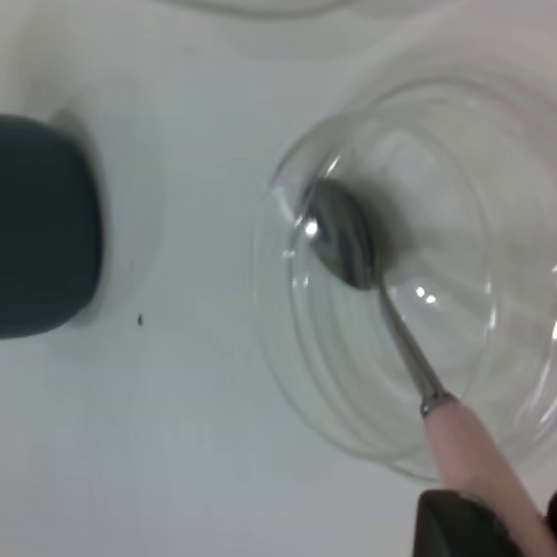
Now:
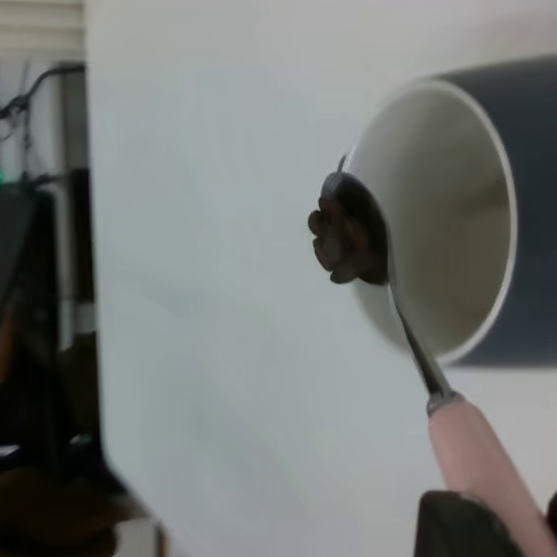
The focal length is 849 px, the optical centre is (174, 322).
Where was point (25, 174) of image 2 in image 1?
out of view
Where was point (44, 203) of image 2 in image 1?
out of view
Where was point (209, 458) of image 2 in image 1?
out of view
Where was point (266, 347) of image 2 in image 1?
out of view
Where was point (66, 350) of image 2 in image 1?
out of view
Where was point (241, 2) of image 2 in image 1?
out of view
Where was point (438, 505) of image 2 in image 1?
on the gripper
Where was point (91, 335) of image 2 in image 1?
out of view
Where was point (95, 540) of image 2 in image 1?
out of view
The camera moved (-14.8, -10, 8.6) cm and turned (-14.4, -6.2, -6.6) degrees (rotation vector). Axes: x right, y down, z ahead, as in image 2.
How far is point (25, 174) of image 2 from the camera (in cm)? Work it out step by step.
Match in image 1: out of view, so can't triangulate
Depth ≈ 149.4 cm
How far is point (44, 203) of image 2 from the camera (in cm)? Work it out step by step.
Match in image 1: out of view, so can't triangulate
Depth ≈ 131.5 cm
